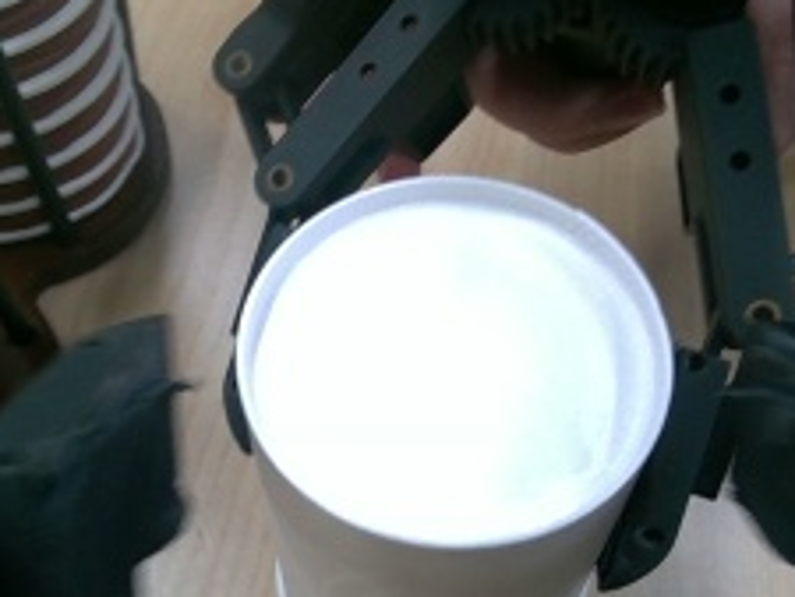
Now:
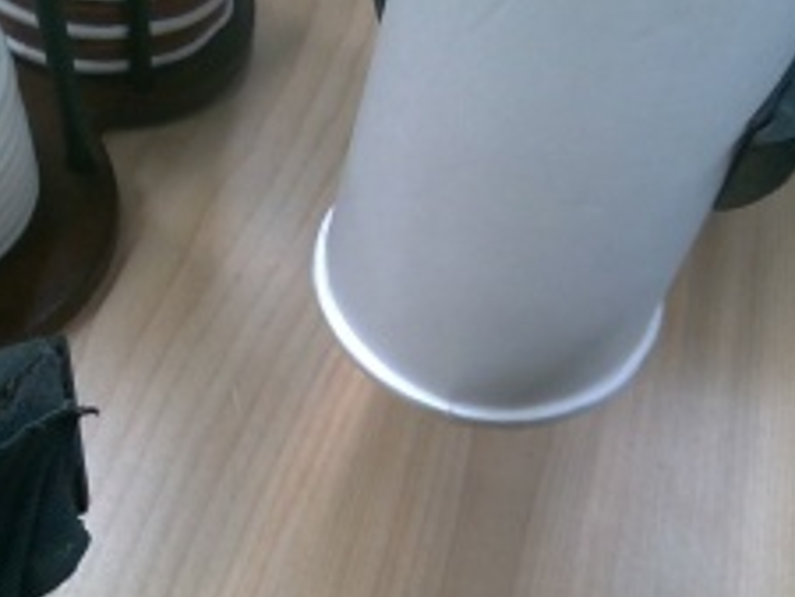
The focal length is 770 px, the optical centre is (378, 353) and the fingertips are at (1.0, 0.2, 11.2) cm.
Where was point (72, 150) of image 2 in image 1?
[9, 327]
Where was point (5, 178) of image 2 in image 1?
out of view
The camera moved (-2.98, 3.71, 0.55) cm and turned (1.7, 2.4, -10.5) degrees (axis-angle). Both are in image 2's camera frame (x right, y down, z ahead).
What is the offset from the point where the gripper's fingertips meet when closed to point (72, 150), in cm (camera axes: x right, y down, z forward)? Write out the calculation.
In image 1: (9, 327)
Lens distortion: small
Without the rotation = (9, 327) rotated by (-1.7, -2.4, 10.5) degrees = (-21, 278)
Shift in y = 278 - 150 = 128 px
Pixels from centre = 278 - 353 = -75 px
Depth = (focal length * move down - pixels from centre * move ahead) / shift = (770 * 3.71 - (-75) * 0.55) / 128 = (2856.7 - (-41.25)) / 128 = 2897.95 / 128 = 22.6 cm
Right of the camera = (x - centre x) * depth / focal length = (72 - 378) * 22.6 / 770 = -9.0 cm
Down from the camera = (y - centre y) * depth / focal length = (150 - 353) * 22.6 / 770 = -6.0 cm
From the fingertips = (right, down, depth) - fingertips = (-9.0, -6.0, 22.6) - (1.0, 0.2, 11.2) = (-10.0, -6.2, 11.4) cm
Would the fingertips close on that exact spot? no
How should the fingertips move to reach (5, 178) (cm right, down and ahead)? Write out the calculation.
In image 1: out of view, so can't triangulate
Depth: about 19.4 cm
Right of the camera = (x - centre x) * depth / focal length = (5 - 378) * 19.4 / 770 = -9.4 cm
Down from the camera = (y - centre y) * depth / focal length = (178 - 353) * 19.4 / 770 = -4.4 cm
From the fingertips = (right, down, depth) - fingertips = (-9.4, -4.4, 19.4) - (1.0, 0.2, 11.2) = (-10.4, -4.6, 8.2) cm
Would the fingertips close on that exact spot? no
